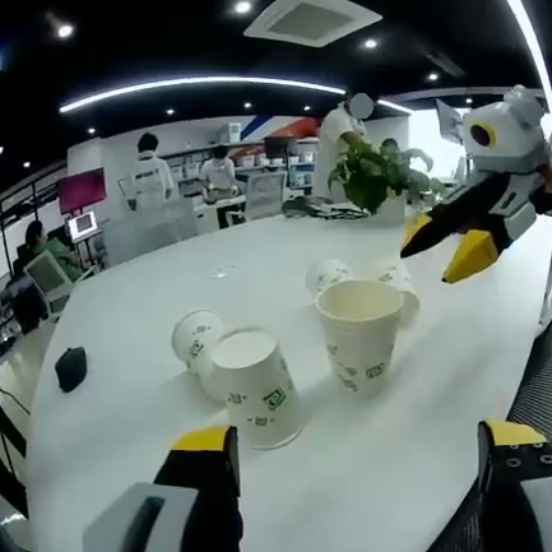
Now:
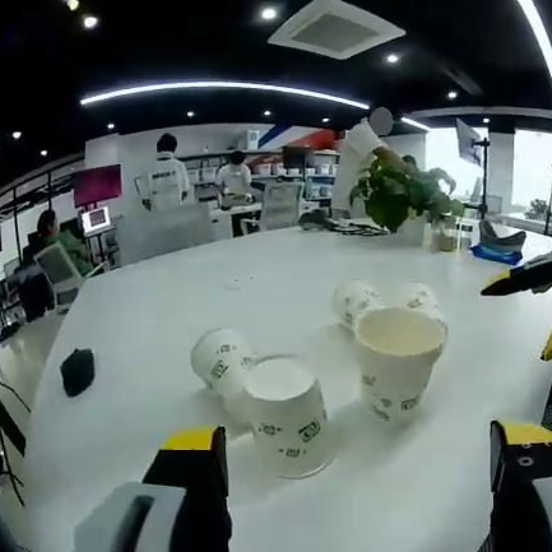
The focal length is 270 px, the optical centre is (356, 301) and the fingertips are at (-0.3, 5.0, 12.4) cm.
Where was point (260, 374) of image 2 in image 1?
[226, 346]
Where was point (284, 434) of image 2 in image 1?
[250, 402]
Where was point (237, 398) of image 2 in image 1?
[212, 374]
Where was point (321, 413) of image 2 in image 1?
[287, 383]
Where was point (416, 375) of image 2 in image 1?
[378, 342]
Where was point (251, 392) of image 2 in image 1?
[216, 361]
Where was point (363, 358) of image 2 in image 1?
[327, 329]
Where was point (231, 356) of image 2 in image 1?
[206, 336]
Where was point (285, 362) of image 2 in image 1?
[250, 335]
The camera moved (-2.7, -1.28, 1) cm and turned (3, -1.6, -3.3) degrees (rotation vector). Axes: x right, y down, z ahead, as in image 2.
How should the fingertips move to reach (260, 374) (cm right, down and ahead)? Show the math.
Same point in image 1: (226, 346)
Lens distortion: too large to triangulate
Depth by eye ~ 17.8 cm
Right of the camera ~ -6.8 cm
Down from the camera ~ 5.1 cm
Offset = (right, down, depth) - fingertips = (-6.8, 5.1, 17.8) - (-0.3, 5.0, 12.4) = (-6.5, 0.1, 5.4) cm
Would closing now pinch that exact spot? no
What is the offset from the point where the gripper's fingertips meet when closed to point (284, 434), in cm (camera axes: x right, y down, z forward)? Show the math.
Same point in image 1: (250, 402)
Lens distortion: too large to triangulate
Depth by eye ~ 16.3 cm
Right of the camera ~ -4.9 cm
Down from the camera ~ 9.0 cm
Offset = (right, down, depth) - fingertips = (-4.9, 9.0, 16.3) - (-0.3, 5.0, 12.4) = (-4.6, 4.0, 3.9) cm
Would closing now pinch that exact spot? no
